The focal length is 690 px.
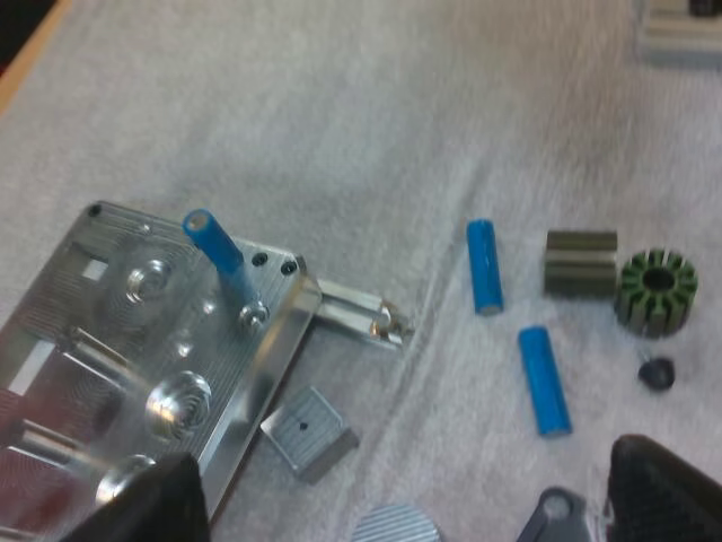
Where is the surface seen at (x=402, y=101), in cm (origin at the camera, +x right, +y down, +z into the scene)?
(2.2, -14.5, 54.8)

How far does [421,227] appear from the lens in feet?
1.587

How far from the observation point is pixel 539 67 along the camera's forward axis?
0.530 m

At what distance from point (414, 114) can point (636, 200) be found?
18.1cm

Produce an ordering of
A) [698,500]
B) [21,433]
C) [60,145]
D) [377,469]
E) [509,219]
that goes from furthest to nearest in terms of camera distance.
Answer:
[60,145] > [509,219] > [377,469] > [21,433] > [698,500]

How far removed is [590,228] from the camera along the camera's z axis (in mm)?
451

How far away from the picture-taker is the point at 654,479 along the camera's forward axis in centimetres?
8.3

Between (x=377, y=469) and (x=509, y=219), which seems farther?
(x=509, y=219)

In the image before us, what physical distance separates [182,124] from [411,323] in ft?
0.954

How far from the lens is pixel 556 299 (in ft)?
1.416

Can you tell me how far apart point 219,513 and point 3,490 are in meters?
0.122

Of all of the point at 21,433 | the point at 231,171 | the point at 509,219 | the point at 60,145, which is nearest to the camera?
the point at 21,433

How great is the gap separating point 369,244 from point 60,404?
222mm

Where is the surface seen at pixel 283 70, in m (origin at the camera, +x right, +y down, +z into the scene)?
(-0.079, -0.184, 0.598)

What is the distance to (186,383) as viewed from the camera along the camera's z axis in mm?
401

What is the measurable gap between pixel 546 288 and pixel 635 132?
146mm

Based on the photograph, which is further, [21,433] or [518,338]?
[518,338]

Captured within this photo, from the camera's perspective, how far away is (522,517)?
375 mm

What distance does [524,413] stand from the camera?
1.320 ft

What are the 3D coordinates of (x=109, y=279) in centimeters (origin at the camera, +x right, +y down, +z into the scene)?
(-17.3, -0.3, 45.2)

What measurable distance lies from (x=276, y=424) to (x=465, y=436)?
0.111 metres

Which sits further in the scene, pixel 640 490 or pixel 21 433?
pixel 21 433

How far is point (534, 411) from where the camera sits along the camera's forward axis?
0.401m
